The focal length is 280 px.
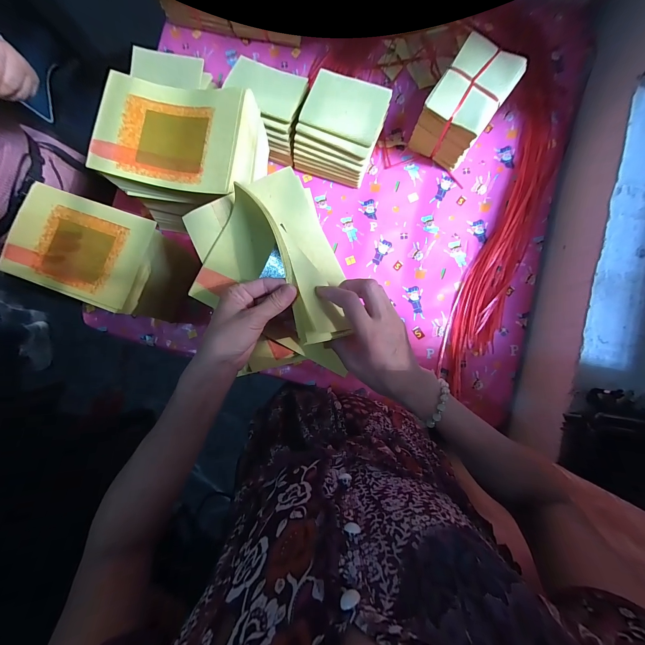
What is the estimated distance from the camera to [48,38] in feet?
2.972

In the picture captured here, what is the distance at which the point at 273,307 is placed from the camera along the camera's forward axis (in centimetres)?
30.0

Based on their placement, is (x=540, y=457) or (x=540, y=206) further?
(x=540, y=206)

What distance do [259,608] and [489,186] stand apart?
2.602ft

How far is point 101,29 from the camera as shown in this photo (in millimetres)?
992

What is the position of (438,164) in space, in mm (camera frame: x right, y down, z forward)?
(266, -360, 646)

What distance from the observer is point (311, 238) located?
37.5cm

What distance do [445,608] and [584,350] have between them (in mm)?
505

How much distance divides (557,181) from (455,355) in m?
0.484

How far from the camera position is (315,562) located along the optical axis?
194mm

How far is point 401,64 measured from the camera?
0.656 metres

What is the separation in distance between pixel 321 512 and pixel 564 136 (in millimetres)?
926

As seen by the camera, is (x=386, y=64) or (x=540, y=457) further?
(x=386, y=64)

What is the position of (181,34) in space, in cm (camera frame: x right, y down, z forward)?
(-34.0, -69.5, 68.3)

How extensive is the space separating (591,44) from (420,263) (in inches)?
24.74

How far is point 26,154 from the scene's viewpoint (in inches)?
22.07

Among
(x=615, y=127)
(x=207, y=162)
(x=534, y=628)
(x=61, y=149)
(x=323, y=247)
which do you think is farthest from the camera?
(x=61, y=149)

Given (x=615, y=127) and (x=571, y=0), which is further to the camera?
(x=571, y=0)

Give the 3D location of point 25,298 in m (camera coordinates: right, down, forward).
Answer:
(-1.478, -0.118, 1.410)

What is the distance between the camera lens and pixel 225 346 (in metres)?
0.278

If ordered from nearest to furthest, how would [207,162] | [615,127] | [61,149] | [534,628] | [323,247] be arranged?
1. [534,628]
2. [323,247]
3. [207,162]
4. [615,127]
5. [61,149]

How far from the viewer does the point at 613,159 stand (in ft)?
1.701

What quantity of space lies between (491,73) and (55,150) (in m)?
0.913
